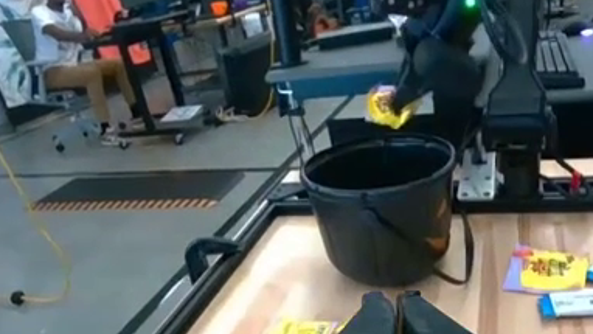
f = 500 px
Query: The black bucket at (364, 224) closer than 70 cm to the fingertips? Answer yes or no.
Result: Yes.
